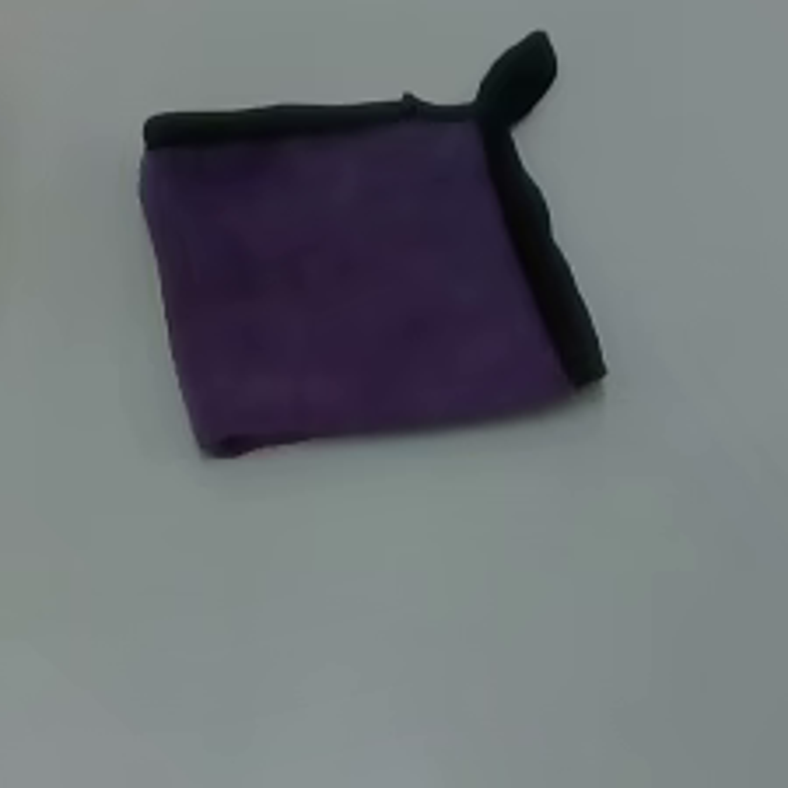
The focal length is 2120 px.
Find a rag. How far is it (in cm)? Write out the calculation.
Pixel: (348, 288)
Endpoints: (164, 299), (548, 220)
Size in pixels = sqrt((548 - 164)**2 + (299 - 220)**2) = 392 px
Real size ~ 11.0 cm
Depth = focal length * real size / size in pixels = 2120 * 11.0 / 392 = 59.5 cm
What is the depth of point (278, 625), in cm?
53.8
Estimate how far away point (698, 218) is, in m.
0.61
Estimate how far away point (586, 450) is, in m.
0.57
